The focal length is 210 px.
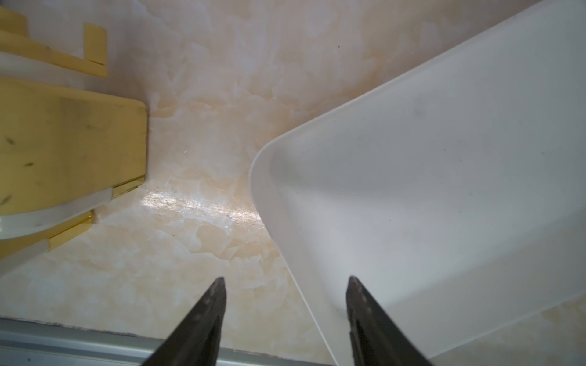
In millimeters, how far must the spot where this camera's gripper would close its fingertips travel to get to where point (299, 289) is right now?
101

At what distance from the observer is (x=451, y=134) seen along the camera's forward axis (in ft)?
0.519

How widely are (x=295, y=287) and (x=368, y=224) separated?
0.084 meters

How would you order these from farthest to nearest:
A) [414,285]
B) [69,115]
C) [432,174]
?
1. [414,285]
2. [432,174]
3. [69,115]

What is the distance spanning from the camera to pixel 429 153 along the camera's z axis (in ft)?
0.528

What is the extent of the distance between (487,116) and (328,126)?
12.2cm

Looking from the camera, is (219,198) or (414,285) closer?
(219,198)

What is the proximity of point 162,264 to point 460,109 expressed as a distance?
268mm

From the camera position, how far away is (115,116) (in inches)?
4.69

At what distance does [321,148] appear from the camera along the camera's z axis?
158 millimetres

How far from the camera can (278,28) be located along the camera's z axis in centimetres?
14.2

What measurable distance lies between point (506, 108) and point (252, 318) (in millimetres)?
266

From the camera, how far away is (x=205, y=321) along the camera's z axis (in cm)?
7.2

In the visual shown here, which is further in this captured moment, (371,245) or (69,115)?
(371,245)

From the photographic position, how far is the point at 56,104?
0.087 meters

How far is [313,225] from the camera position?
0.570 feet

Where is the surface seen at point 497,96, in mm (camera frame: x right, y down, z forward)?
(159, -56, 153)

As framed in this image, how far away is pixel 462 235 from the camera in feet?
0.588

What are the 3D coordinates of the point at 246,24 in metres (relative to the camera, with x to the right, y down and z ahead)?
(-0.028, -0.098, 0.141)

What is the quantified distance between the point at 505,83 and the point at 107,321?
1.243 feet

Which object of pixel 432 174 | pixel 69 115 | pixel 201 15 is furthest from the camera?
pixel 432 174

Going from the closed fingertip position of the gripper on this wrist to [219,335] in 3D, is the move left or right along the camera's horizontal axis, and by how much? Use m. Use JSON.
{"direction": "left", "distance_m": 0.029}

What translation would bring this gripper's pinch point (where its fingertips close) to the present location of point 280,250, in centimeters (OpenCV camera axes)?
(-0.6, 0.9, 8.3)

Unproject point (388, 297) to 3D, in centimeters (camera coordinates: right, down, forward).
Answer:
(9.6, 10.6, 19.2)

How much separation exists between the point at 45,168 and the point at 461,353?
0.351 meters

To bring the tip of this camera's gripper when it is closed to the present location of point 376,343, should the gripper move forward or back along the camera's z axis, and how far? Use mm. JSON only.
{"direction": "back", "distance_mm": 23}

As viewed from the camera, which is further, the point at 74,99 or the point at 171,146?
the point at 171,146
